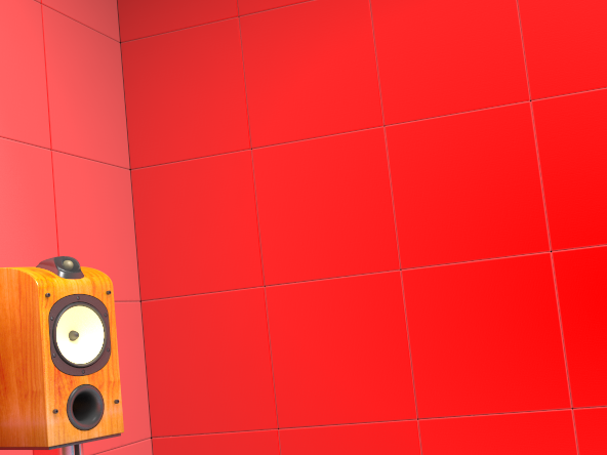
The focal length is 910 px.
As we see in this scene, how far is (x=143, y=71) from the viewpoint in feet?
11.4

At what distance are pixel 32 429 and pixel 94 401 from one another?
0.15 m

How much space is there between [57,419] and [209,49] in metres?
1.78

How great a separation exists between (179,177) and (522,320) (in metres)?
1.34

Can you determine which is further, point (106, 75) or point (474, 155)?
point (106, 75)

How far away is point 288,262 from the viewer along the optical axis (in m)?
3.21

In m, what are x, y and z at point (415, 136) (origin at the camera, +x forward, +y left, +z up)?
(3.09, -0.38, 0.31)

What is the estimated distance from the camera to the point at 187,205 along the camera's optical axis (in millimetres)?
3367

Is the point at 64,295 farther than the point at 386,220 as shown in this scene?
No

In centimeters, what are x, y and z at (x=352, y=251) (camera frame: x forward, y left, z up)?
(314, -17, -8)

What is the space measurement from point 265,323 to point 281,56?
96 centimetres

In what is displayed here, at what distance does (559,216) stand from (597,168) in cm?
19

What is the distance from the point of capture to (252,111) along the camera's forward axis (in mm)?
3304

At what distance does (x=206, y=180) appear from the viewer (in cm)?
335

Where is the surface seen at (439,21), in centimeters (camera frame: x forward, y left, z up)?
(309, -46, 71)

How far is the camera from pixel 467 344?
9.79 ft

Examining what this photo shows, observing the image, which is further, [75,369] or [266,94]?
[266,94]

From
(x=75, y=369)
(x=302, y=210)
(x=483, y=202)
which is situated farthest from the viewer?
(x=302, y=210)

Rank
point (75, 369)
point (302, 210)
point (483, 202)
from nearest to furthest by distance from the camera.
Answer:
point (75, 369) → point (483, 202) → point (302, 210)

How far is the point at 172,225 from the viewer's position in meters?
3.38

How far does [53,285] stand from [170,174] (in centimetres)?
142

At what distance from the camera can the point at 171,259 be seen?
3371 mm

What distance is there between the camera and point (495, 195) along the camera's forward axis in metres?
2.98
